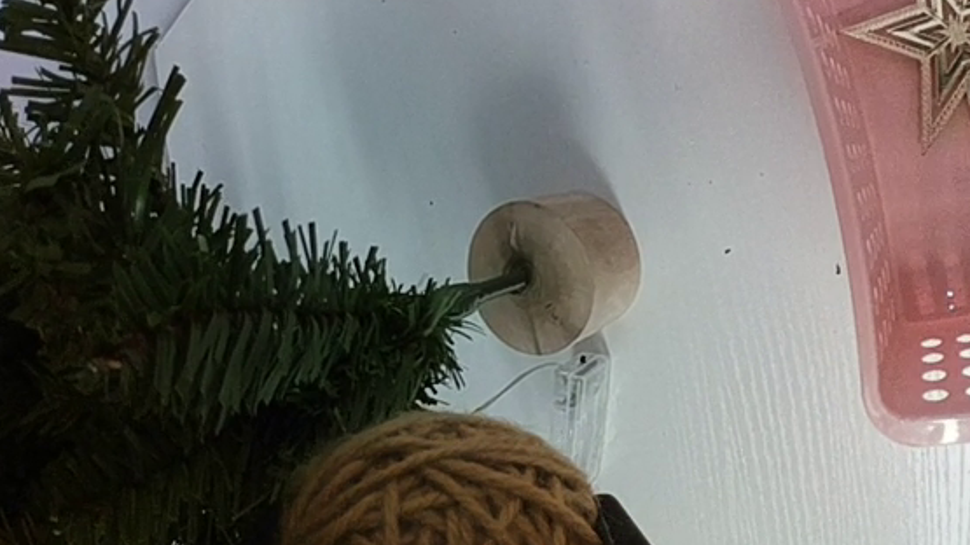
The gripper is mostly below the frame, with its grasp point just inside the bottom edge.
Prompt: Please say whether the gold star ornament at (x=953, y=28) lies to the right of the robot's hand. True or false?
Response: true

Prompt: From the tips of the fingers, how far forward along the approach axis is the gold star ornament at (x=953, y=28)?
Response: 0.120 meters

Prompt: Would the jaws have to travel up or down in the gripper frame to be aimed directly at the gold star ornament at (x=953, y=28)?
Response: up

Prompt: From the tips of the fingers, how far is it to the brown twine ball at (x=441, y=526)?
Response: 0.026 meters

